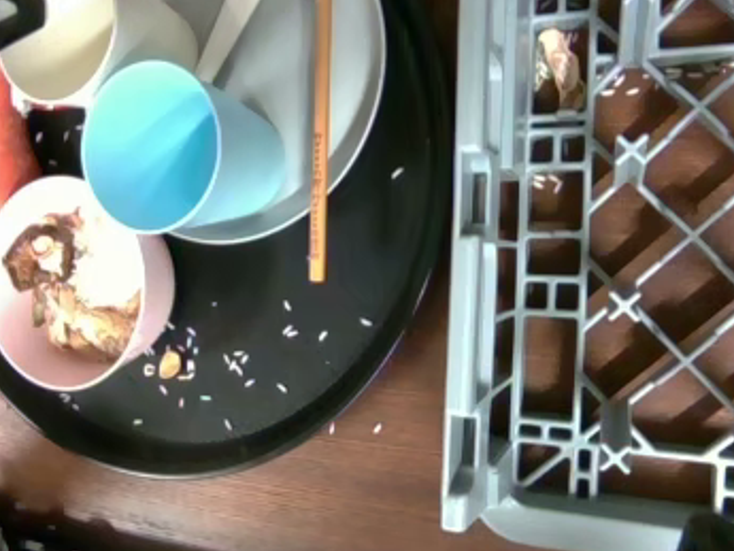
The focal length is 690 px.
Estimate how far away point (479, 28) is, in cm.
24.2
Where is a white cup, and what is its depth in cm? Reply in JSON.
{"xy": [135, 20], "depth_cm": 33.4}
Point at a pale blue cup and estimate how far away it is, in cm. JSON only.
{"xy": [181, 154], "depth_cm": 35.9}
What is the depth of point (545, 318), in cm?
32.4
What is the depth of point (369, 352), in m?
0.36
